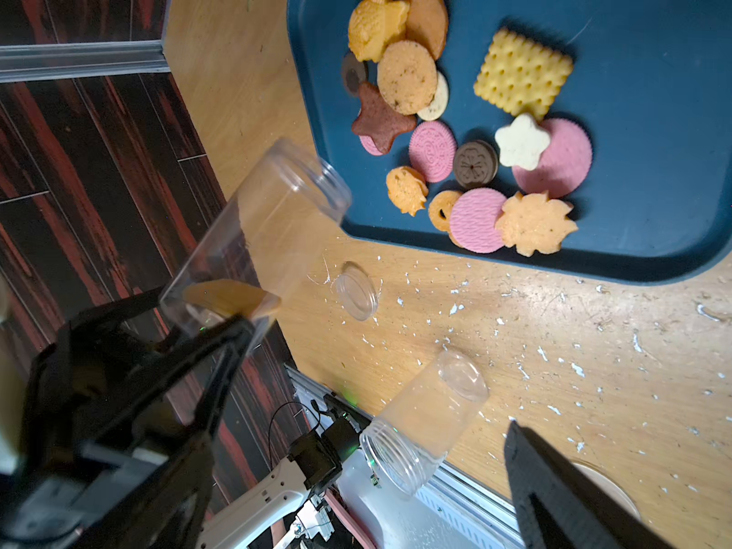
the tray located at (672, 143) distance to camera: 15 cm
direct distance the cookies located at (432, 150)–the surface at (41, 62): 73 cm
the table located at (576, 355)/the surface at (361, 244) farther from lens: The surface at (361, 244)
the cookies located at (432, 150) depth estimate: 24 cm
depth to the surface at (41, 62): 52 cm
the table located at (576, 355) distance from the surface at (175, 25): 69 cm
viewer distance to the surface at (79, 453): 12 cm
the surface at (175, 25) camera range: 49 cm
